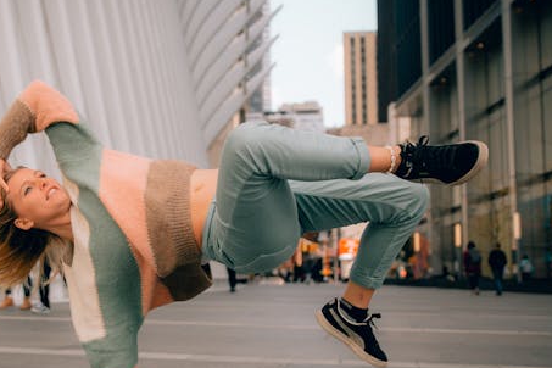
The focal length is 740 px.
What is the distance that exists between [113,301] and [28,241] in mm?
724

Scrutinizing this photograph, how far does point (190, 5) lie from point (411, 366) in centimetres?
4852

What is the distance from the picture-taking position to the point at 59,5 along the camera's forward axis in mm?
21012

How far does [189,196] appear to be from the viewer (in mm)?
2907

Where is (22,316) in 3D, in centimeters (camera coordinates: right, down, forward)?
(-382, 199, 1079)

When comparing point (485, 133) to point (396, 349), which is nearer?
point (396, 349)

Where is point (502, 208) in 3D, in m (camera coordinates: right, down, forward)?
(9.67, 1.10, 32.84)

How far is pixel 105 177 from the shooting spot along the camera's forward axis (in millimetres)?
2908

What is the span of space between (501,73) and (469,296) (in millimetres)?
15500

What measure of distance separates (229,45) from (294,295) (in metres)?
37.5

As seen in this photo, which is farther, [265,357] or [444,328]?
[444,328]

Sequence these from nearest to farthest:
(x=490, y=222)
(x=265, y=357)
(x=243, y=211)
(x=243, y=211) → (x=265, y=357) → (x=490, y=222)

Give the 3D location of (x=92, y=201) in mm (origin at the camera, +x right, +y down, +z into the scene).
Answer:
(-735, 70, 2906)

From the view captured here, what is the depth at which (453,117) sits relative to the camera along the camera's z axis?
1747 inches

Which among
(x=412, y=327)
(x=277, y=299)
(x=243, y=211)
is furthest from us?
(x=277, y=299)

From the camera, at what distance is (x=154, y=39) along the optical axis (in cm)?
3508

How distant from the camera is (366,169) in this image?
2739 millimetres

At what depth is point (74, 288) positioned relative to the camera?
3000 millimetres

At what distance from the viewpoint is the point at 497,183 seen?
35.2 meters

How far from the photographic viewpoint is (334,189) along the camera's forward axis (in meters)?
3.00

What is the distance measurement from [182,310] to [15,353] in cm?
726

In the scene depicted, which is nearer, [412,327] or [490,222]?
[412,327]

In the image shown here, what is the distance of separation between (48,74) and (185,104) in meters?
25.5
